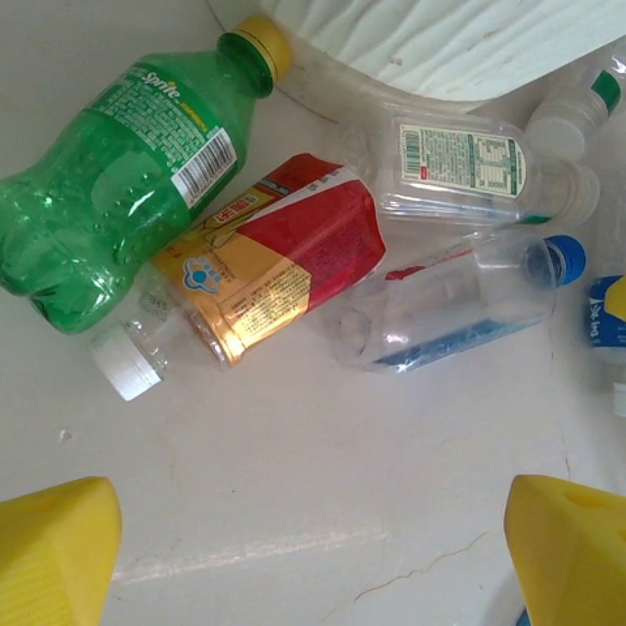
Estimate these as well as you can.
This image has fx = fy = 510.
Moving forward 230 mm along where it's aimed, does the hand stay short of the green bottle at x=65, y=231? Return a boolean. False
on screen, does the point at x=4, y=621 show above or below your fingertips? Below.
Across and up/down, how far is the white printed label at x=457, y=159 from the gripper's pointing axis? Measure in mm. 71 mm right and 32 mm up.
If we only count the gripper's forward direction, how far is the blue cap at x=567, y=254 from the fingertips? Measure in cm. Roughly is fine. Roughly 21 cm.
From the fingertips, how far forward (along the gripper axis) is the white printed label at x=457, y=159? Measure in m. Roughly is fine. Roughly 0.18 m.
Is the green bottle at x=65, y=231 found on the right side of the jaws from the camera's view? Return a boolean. False
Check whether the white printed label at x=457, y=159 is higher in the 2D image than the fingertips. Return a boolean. True.
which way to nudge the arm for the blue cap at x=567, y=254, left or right Right.
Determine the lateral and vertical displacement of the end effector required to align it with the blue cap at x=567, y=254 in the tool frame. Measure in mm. 151 mm right and 27 mm down.
